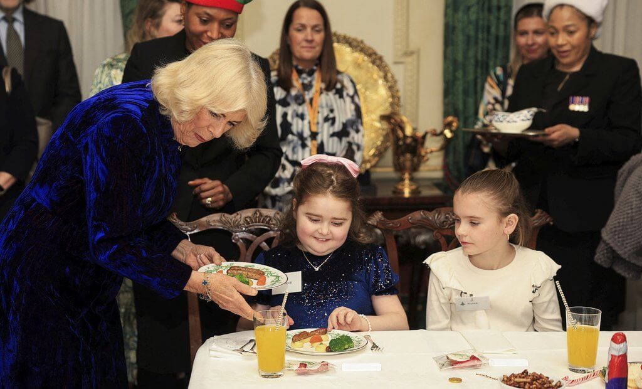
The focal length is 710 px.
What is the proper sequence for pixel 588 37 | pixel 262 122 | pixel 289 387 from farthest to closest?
pixel 588 37
pixel 262 122
pixel 289 387

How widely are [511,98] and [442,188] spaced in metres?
1.05

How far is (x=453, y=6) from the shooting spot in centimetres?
440

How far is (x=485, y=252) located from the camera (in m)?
2.50

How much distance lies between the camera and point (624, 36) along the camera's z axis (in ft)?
14.9

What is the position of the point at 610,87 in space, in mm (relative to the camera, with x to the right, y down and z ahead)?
(1290, -476, 3170)

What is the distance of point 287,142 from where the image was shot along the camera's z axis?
3.62m

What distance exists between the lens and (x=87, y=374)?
2002mm

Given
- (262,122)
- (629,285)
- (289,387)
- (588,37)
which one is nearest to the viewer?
(289,387)

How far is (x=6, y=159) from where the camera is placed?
3.41 m

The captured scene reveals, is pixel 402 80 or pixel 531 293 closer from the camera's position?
pixel 531 293

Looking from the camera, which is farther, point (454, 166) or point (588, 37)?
point (454, 166)

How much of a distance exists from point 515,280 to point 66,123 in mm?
1534

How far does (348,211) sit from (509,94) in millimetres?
1822

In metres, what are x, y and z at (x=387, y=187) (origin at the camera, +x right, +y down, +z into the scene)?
(0.41, -0.04, 4.41)

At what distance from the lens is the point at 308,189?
99.6 inches

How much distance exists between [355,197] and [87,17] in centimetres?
253

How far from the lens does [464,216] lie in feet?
8.12

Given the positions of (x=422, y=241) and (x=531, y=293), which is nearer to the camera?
(x=531, y=293)

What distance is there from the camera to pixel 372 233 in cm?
271

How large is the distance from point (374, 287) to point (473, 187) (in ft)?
1.63

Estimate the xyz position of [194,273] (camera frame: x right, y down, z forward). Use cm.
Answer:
(-35, 22, 195)

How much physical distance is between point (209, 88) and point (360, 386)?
843 millimetres
